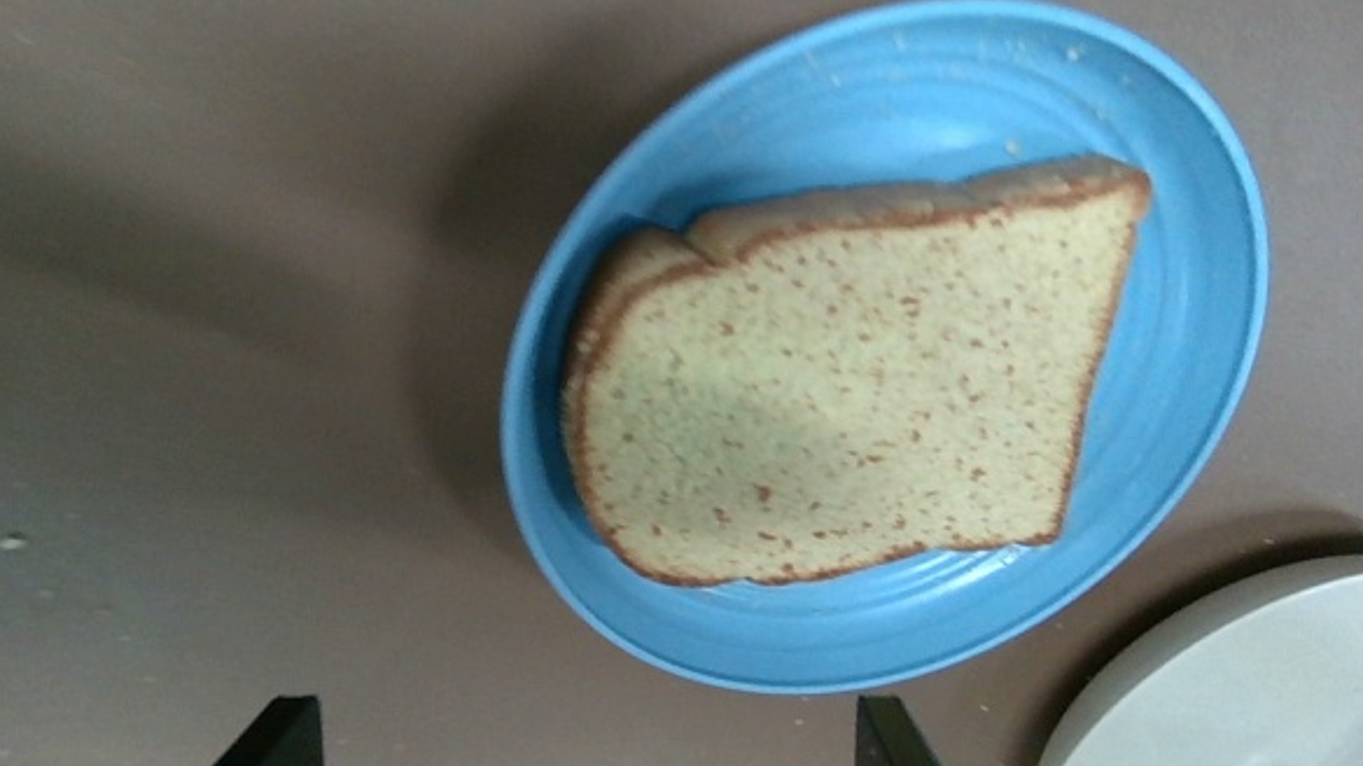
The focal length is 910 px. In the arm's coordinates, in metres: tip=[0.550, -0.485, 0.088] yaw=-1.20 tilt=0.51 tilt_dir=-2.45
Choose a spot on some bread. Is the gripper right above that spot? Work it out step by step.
Bread: at (853, 395)
Where the gripper would land: (551, 454)
Error right in the picture: about 0.076 m
Error up in the picture: about 0.013 m
Picture right, in the arm's axes = (cos(yaw), sin(yaw)) = (cos(-1.20), sin(-1.20)) = (0.362, -0.932)
Picture up, in the arm's axes = (-sin(yaw), cos(yaw)) = (0.932, 0.362)
Move = error right * picture right + error up * picture up = 0.076 * (0.362, -0.932) + 0.013 * (0.932, 0.362) = (0.040, -0.066) m
New position = tip + move = (0.550, -0.485) + (0.040, -0.066) = (0.590, -0.551) m
Length of the move = sqrt(0.040^2 + (-0.066)^2) = 0.077 m
Lined up (within 0.02 m)? 0.077 >= 0.02, so no
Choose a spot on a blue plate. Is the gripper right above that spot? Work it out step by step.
Blue plate: at (1191, 293)
Where the gripper would land: (551, 454)
Error right in the picture: about 0.173 m
Error up in the picture: about 0.026 m
Picture right, in the arm's axes = (cos(yaw), sin(yaw)) = (cos(-1.20), sin(-1.20)) = (0.362, -0.932)
Picture up, in the arm's axes = (-sin(yaw), cos(yaw)) = (0.932, 0.362)
Move = error right * picture right + error up * picture up = 0.173 * (0.362, -0.932) + 0.026 * (0.932, 0.362) = (0.087, -0.152) m
New position = tip + move = (0.550, -0.485) + (0.087, -0.152) = (0.637, -0.637) m
Length of the move = sqrt(0.087^2 + (-0.152)^2) = 0.175 m
Lined up (within 0.02 m)? 0.175 >= 0.02, so no
